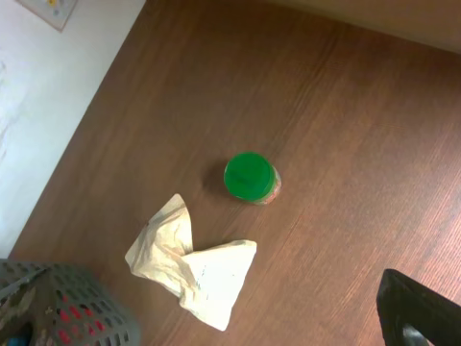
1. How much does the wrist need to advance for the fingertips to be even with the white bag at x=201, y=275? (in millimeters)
279 mm along the approach axis.
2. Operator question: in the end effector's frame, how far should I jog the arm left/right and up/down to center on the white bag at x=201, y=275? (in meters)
It's 0.028 m to the left and 0.254 m down.
